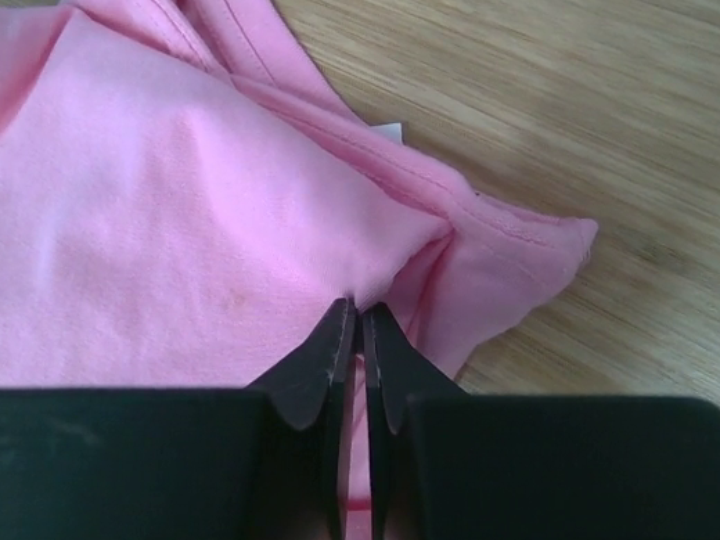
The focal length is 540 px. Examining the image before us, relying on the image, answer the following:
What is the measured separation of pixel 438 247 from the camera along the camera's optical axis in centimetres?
14.2

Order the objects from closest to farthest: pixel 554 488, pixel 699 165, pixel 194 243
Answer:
1. pixel 554 488
2. pixel 699 165
3. pixel 194 243

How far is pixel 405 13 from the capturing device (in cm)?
15.6

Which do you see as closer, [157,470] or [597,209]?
[157,470]

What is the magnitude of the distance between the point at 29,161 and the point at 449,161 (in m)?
0.131

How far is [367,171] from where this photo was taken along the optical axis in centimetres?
15.5

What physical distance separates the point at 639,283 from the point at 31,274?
173 millimetres

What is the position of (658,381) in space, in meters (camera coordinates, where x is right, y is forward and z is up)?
(0.079, 0.142, -0.029)

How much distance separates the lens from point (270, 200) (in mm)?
145

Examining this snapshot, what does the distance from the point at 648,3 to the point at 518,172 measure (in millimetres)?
52

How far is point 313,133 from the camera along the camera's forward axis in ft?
0.531

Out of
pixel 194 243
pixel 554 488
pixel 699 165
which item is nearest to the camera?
pixel 554 488

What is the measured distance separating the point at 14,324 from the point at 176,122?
78 mm

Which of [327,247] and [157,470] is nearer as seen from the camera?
[157,470]

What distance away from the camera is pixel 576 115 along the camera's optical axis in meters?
0.141

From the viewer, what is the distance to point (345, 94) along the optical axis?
16.8cm

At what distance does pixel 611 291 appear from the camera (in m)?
0.143

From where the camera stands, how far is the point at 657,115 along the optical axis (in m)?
0.133

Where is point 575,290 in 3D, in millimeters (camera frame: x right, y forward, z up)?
(59, 147, -5)

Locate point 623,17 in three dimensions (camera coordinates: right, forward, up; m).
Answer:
(0.067, 0.133, 0.064)

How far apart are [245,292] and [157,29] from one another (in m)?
0.092

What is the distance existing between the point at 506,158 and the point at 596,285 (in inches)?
1.67

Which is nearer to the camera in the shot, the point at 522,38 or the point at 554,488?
the point at 554,488
